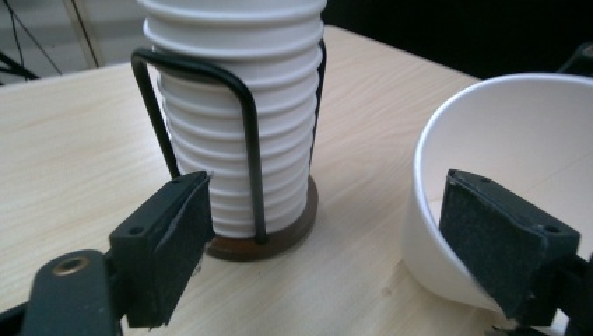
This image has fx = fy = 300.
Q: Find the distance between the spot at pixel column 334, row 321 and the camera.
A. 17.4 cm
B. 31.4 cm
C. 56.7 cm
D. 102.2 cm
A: A
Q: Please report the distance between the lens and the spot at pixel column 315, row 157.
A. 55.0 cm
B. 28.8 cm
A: B
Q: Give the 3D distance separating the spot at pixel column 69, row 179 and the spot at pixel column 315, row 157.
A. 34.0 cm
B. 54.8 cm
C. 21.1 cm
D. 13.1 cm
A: C
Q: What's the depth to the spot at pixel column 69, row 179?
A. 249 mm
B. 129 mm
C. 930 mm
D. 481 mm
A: A
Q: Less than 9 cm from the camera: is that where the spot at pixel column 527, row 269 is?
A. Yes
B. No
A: A
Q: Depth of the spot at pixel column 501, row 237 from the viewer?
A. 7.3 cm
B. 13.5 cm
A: A
